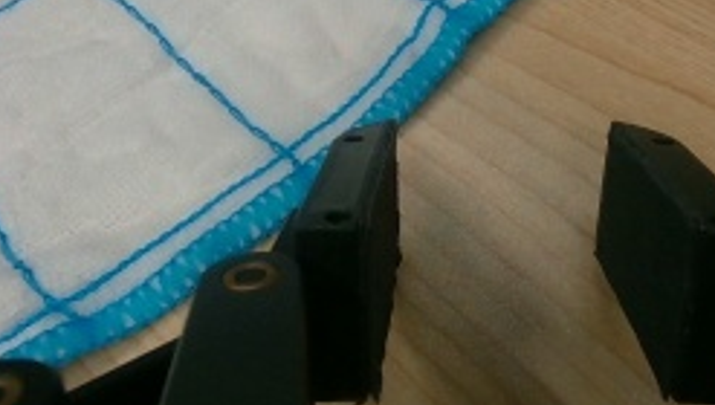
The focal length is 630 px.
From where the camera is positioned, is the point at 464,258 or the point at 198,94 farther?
the point at 198,94

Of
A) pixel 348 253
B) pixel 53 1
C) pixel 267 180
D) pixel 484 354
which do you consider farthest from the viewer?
pixel 53 1

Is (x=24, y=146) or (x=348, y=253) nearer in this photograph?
(x=348, y=253)

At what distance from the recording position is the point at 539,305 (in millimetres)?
107

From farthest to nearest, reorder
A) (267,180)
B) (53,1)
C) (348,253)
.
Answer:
(53,1)
(267,180)
(348,253)

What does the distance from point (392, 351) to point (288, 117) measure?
0.05 meters

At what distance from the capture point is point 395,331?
110mm

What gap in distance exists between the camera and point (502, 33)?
132 millimetres

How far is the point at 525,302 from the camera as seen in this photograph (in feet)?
0.35

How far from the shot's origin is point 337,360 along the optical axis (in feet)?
0.24

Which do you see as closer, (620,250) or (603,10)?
(620,250)

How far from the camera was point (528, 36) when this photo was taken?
0.429 ft

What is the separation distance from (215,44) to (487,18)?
61 millimetres

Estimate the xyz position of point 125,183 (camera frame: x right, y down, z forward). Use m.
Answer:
(-0.045, -0.004, 0.131)

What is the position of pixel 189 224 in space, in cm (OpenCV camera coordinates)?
(-3.1, 0.4, 12.5)

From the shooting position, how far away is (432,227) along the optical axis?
116 mm

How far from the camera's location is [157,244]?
0.12m

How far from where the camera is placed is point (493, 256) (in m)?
0.11

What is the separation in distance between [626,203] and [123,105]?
105 millimetres

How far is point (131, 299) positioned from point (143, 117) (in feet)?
0.13

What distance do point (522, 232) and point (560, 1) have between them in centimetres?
5.7

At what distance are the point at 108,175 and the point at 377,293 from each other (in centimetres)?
7.7

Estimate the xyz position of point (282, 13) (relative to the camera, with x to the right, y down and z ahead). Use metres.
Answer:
(-0.017, -0.044, 0.144)
